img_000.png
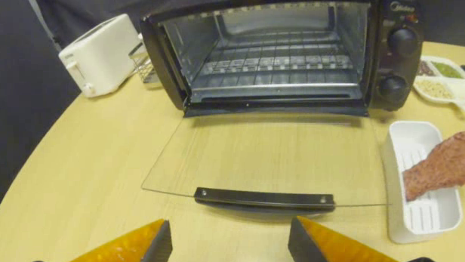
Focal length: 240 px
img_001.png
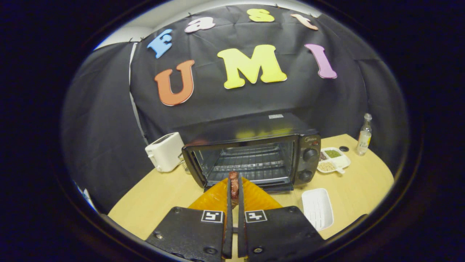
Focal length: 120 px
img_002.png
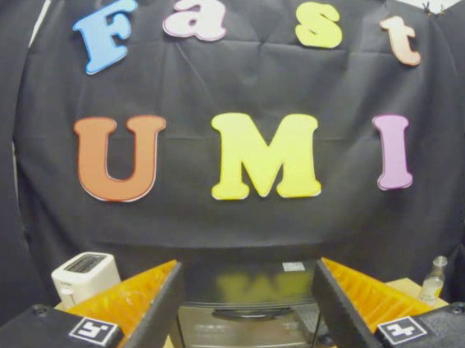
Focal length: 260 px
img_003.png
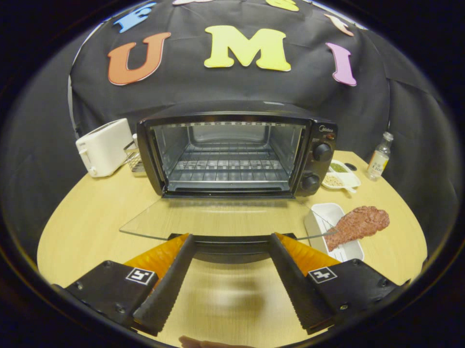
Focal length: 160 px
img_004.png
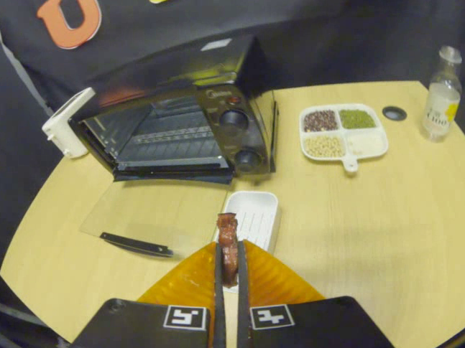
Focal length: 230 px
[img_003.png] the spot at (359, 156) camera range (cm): 70.6
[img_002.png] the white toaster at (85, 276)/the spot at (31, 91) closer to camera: white toaster at (85, 276)
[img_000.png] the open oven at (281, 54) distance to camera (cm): 42.0
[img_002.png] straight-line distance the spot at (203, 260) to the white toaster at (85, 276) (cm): 37.4
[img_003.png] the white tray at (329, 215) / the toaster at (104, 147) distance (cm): 60.7
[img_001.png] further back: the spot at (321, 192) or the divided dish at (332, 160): divided dish at (332, 160)
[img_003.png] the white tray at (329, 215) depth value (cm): 24.9
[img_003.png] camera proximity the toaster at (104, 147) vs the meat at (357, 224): meat
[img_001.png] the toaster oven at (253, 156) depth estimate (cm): 42.9
